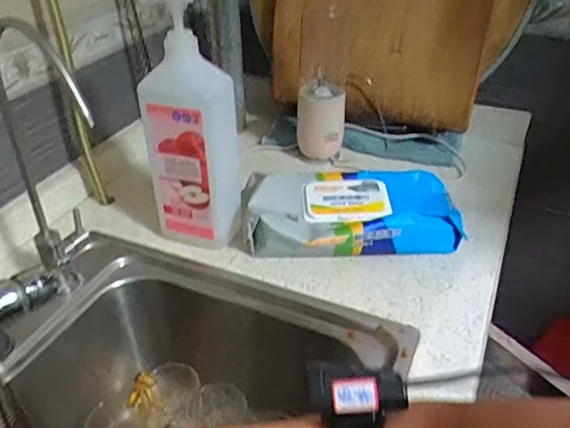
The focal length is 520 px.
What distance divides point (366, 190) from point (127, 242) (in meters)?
0.319

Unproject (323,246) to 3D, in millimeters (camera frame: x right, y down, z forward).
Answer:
(46, 39, 621)

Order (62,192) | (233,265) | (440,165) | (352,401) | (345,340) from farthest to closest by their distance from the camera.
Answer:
1. (440,165)
2. (62,192)
3. (233,265)
4. (345,340)
5. (352,401)

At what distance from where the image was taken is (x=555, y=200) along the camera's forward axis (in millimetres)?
902

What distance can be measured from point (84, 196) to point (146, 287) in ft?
0.674

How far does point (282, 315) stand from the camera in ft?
1.927

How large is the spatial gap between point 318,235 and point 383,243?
0.260 feet

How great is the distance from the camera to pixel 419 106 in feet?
3.057

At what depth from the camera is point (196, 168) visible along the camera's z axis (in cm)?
59.9

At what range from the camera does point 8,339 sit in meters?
0.535

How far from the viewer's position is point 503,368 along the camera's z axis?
576 mm

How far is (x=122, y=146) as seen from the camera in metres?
0.816

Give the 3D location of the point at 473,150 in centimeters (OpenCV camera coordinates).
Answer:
(33.2, -11.3, 94.2)

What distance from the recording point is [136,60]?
78.2cm

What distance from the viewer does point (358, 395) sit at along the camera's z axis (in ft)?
1.157

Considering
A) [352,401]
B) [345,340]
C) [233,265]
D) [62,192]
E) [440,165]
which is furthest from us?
[440,165]

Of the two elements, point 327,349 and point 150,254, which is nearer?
point 327,349

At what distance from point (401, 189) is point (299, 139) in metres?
0.228

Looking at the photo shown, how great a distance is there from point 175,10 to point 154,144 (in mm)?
151

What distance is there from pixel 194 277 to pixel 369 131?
426mm

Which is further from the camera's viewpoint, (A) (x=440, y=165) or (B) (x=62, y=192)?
(A) (x=440, y=165)

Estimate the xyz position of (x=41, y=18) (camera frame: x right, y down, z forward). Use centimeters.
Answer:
(-28.6, -23.0, 61.2)

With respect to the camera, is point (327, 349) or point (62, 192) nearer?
point (327, 349)
